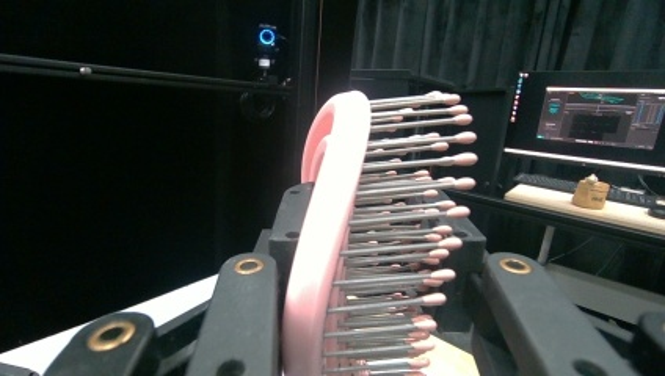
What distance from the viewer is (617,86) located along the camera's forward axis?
1230 millimetres

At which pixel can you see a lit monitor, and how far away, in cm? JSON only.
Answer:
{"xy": [604, 113], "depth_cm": 126.1}

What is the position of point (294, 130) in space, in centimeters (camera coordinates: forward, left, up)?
(146.1, 16.2, 24.5)

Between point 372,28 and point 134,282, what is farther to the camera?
point 372,28

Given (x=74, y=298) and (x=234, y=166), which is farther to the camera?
(x=234, y=166)

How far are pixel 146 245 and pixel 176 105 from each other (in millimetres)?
499

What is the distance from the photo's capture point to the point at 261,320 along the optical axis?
0.059 meters

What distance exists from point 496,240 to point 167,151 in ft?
4.825

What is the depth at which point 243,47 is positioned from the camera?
129.1 centimetres

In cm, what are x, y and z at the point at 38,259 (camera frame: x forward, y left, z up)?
(96.5, 83.7, -20.4)

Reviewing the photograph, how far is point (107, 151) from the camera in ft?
3.395

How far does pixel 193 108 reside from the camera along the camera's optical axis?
47.75 inches

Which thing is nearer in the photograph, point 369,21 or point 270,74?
point 270,74

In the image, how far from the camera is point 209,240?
1.378 metres

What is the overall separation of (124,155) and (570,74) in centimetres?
162.9

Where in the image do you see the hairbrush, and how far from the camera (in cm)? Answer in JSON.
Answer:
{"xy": [330, 235], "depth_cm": 6.8}

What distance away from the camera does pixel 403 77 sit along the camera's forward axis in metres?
1.433

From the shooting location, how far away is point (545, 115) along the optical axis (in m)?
1.375

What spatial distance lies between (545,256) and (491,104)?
69.6 centimetres
